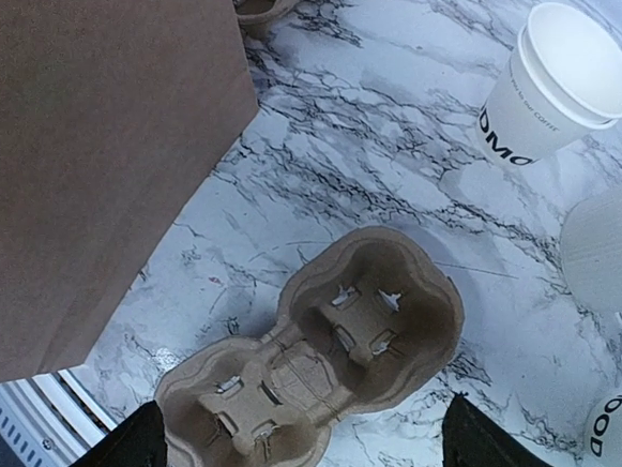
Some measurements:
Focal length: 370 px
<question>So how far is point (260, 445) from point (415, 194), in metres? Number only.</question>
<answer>0.219</answer>
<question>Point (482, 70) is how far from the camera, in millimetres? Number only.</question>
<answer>304</answer>
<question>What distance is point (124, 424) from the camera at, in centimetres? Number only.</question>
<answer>7.5</answer>
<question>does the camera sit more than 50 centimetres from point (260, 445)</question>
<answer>No</answer>
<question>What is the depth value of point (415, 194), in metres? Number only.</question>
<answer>0.278</answer>
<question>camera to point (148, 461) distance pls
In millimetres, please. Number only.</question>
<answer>78</answer>
